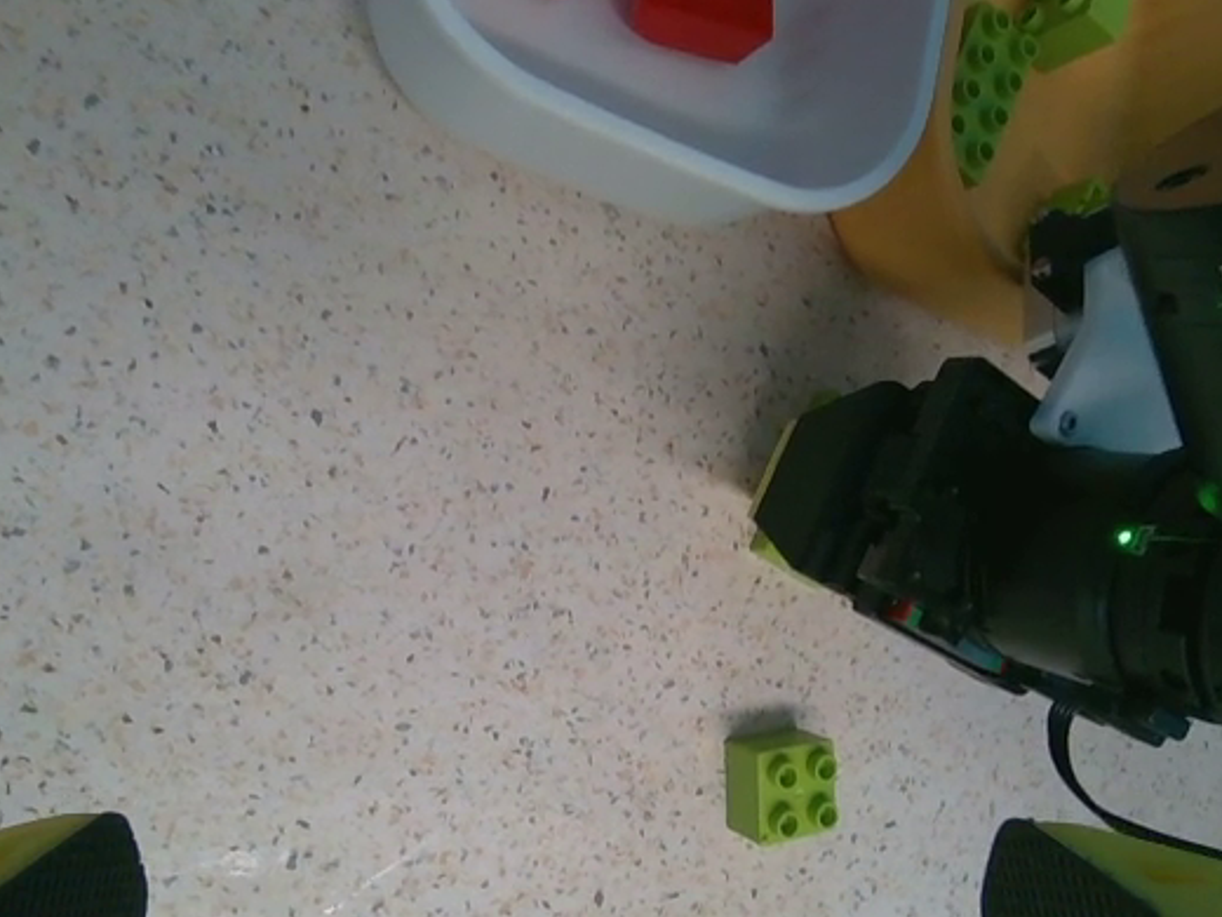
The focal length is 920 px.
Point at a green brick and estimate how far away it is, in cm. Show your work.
Position in the image: (781, 772)
Endpoints: (778, 732), (783, 843)
Apparent size = √((783 − 778)² + (843 − 732)²) = 111 px
True size ≈ 3.5 cm
Depth = focal length × true size / apparent size = 920 × 3.5 / 111 = 29.0 cm
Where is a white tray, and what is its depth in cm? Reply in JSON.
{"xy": [734, 132], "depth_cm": 30.6}
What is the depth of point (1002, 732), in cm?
36.9
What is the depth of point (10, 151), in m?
0.23
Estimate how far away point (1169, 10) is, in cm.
37.3
